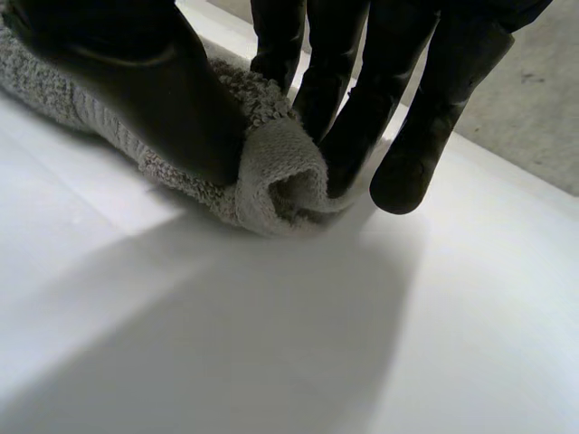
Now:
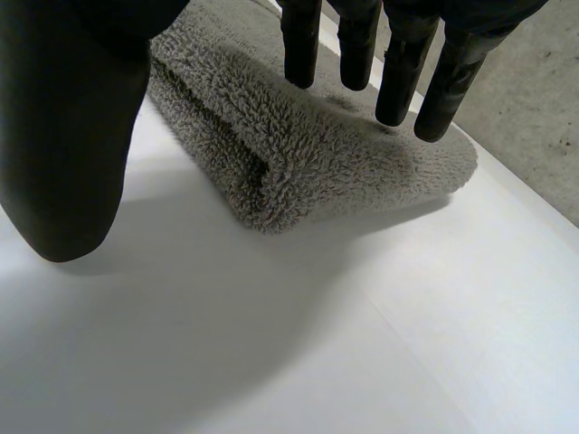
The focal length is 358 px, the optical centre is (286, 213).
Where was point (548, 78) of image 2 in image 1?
out of view
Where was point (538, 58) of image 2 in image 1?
out of view
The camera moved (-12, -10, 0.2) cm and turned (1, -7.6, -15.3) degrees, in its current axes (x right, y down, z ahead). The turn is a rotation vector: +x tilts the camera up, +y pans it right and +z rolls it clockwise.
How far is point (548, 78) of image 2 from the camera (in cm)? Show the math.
Match in image 1: out of view, so can't triangulate
Depth by eye: about 52.4 cm
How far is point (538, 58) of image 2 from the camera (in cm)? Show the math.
Match in image 1: out of view, so can't triangulate
Depth by eye: about 52.8 cm
